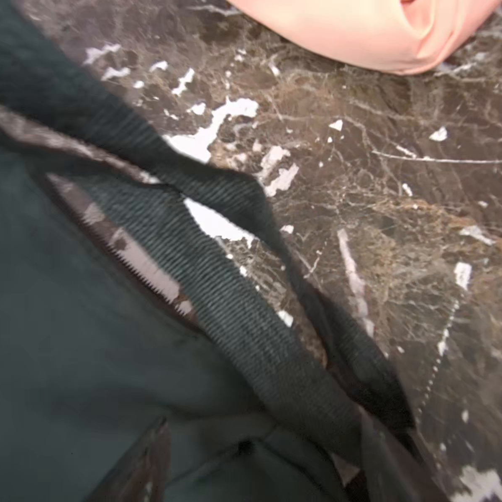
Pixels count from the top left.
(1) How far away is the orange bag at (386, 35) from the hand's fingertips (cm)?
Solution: 16.1 cm
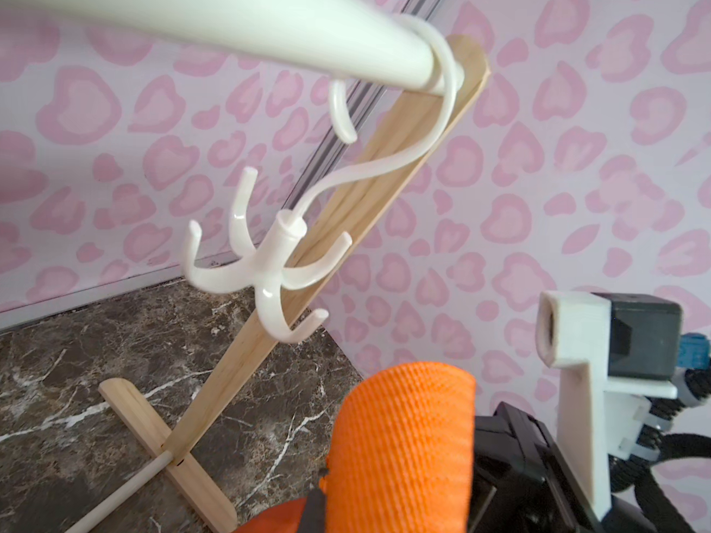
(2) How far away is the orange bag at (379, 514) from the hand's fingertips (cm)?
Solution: 3.2 cm
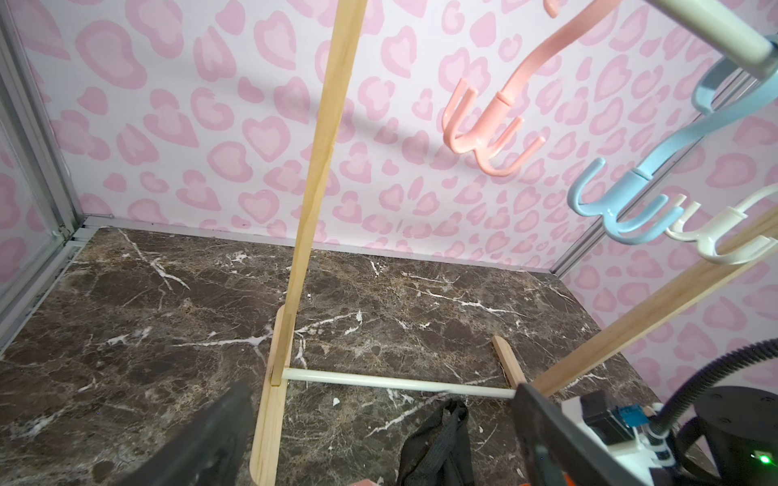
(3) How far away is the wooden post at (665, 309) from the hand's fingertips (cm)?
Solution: 41.0 cm
